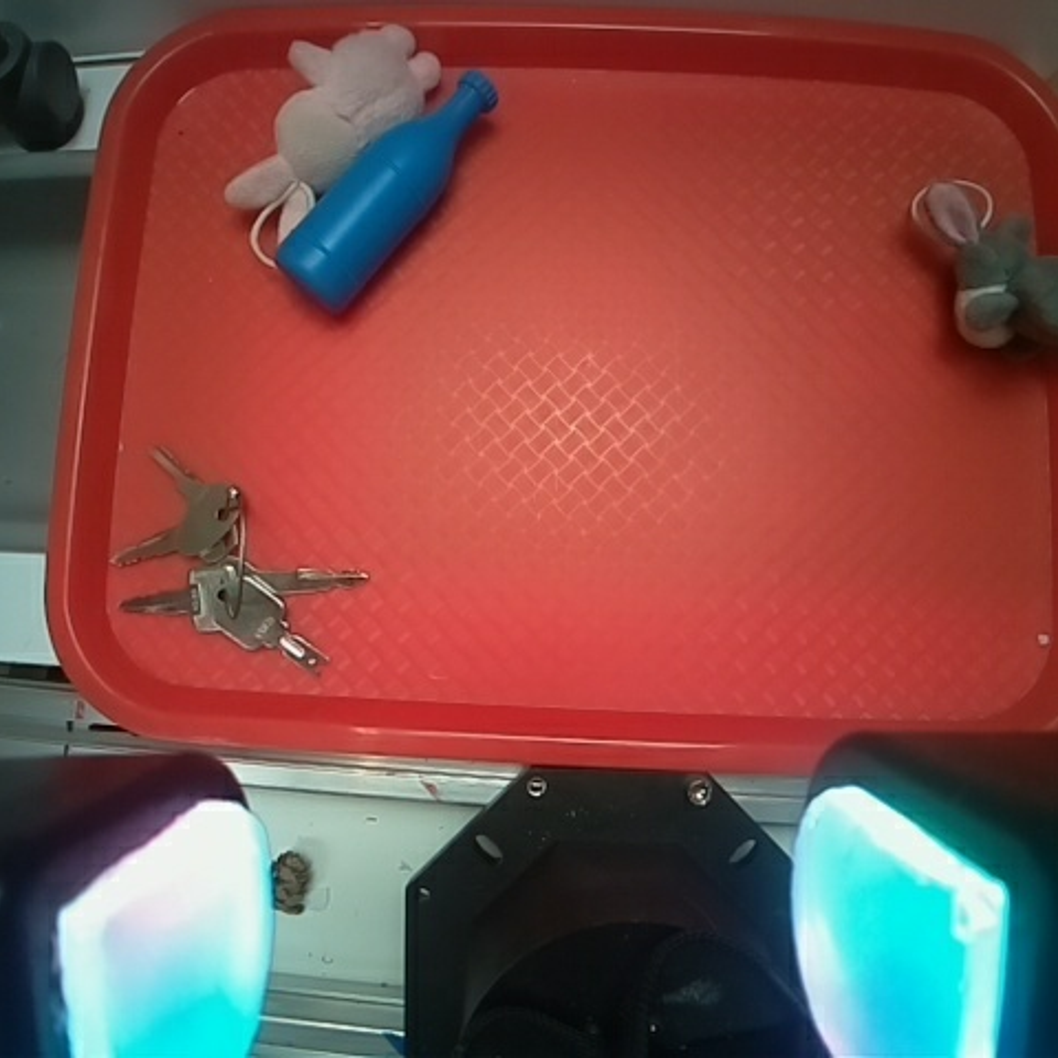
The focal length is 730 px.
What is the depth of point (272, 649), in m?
0.299
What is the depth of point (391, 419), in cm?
30.5
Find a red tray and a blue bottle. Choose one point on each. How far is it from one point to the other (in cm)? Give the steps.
Red tray: pixel (686, 494), depth ≈ 29.7 cm
Blue bottle: pixel (382, 197), depth ≈ 28.9 cm
Gap across the image ≈ 17.2 cm
Depth gap = 29.7 - 28.9 = 0.8 cm
Distance = sqrt(gap across the image^2 + depth gap^2) = sqrt(17.2^2 + 0.8^2) = 17.2 cm
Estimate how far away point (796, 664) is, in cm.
29.0
